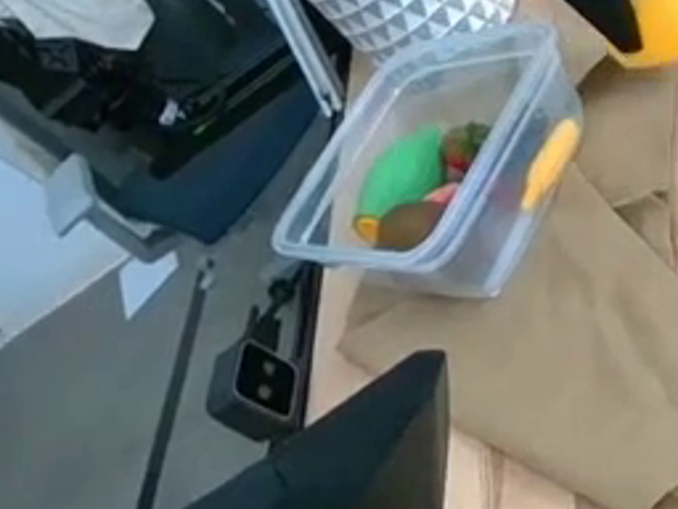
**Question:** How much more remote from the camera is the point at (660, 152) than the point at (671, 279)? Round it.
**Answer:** 0.06 m

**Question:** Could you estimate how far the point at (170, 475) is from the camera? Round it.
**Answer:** 2.28 m

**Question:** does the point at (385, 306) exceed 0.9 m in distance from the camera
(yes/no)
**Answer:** no

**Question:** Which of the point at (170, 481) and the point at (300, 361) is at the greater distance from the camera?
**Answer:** the point at (170, 481)

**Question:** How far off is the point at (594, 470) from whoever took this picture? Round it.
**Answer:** 0.36 m

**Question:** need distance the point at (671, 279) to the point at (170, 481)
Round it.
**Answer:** 2.03 m

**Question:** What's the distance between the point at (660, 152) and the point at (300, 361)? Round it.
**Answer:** 0.27 m

